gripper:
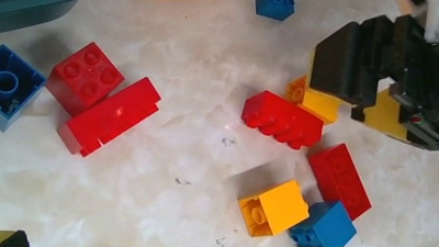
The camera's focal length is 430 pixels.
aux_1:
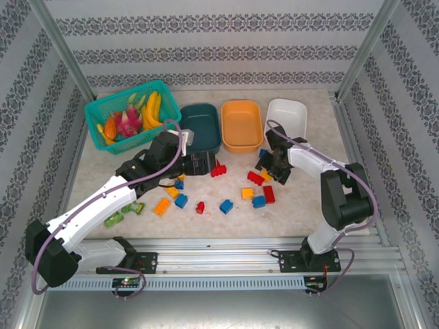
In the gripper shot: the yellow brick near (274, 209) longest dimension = 5.1 cm
